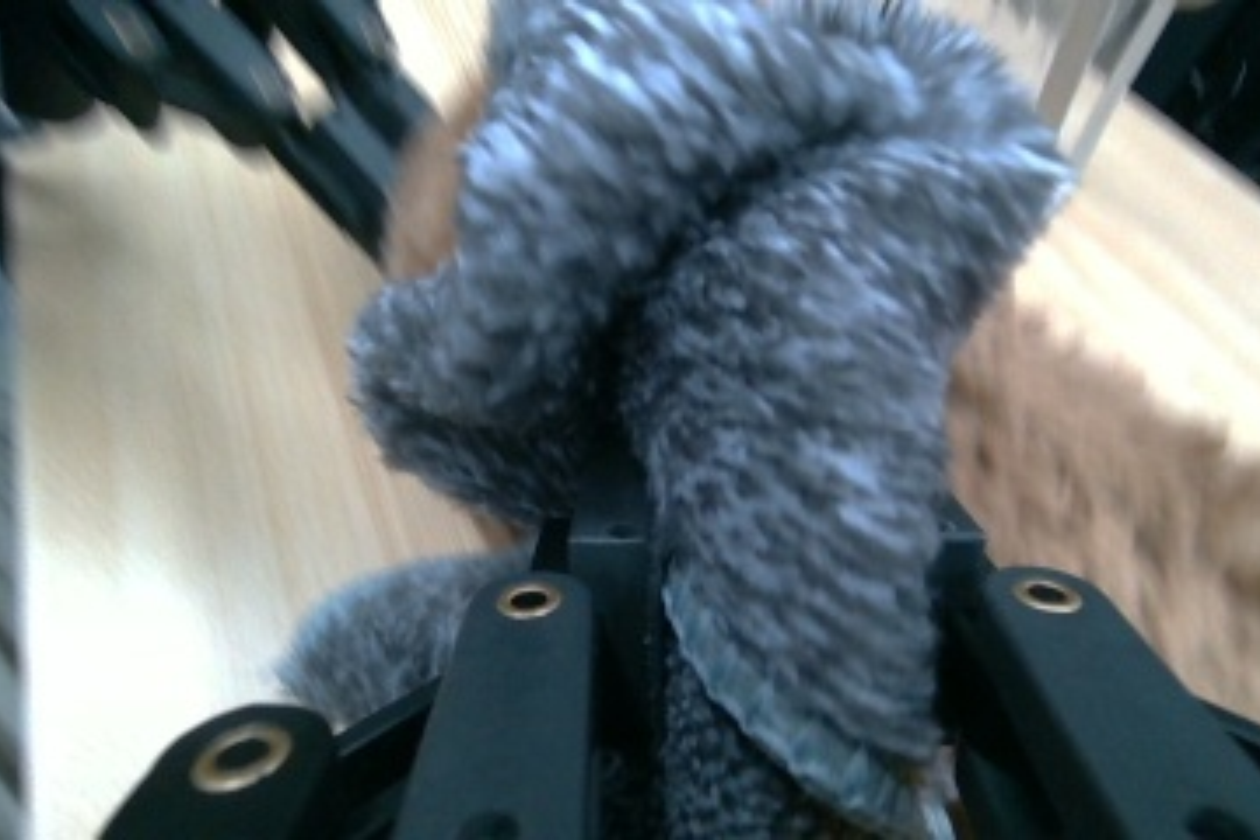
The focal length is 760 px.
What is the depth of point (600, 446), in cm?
9.1
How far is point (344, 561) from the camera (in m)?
0.21
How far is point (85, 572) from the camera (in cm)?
19.5
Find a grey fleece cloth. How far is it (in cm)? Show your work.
Location: (764, 176)
Opposite edges: (363, 324), (944, 453)
Span in pixels = √((944 - 363)² + (453 - 324)²) = 595 px
Real span ≈ 6.8 cm
Distance from the camera = focal length × real span / span in pixels = 760 × 6.8 / 595 = 8.7 cm
